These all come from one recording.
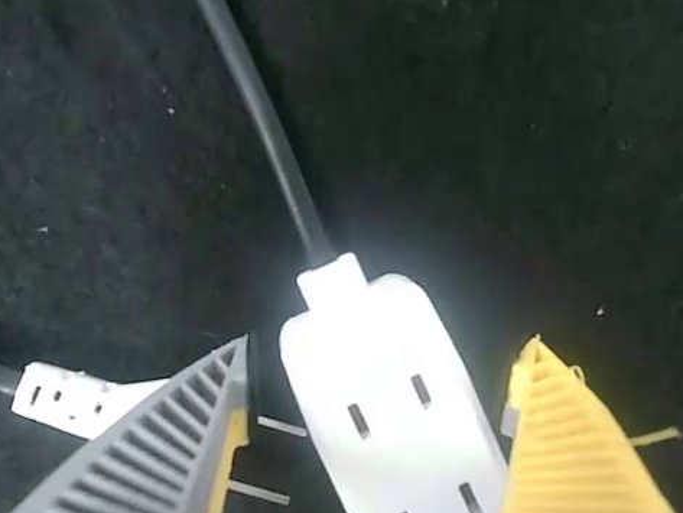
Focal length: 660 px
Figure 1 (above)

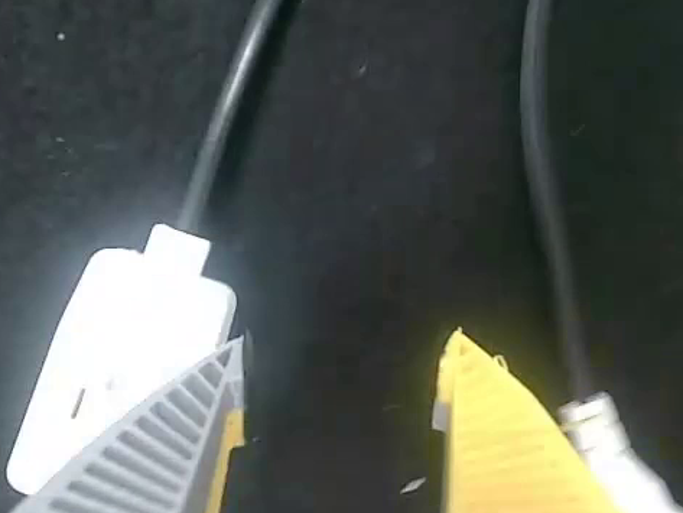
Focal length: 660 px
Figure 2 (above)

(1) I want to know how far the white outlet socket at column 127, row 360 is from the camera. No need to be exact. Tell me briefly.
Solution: 12 cm from the camera.
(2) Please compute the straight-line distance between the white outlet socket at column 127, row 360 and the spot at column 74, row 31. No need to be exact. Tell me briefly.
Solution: Approximately 7 cm.
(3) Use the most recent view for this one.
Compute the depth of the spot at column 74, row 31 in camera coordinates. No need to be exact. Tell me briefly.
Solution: Looks like 14 cm.
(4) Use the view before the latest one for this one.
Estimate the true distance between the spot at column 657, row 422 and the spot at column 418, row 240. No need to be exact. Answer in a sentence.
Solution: The distance is about 7 cm.
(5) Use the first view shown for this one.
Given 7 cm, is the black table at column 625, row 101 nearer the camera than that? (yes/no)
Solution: No.
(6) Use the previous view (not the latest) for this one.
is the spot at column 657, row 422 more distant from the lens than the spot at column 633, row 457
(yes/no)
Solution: Yes.
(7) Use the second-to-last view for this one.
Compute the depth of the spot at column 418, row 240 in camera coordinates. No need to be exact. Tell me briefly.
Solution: Depth: 13 cm.
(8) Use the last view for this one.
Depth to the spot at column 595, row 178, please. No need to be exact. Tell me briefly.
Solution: Around 16 cm.
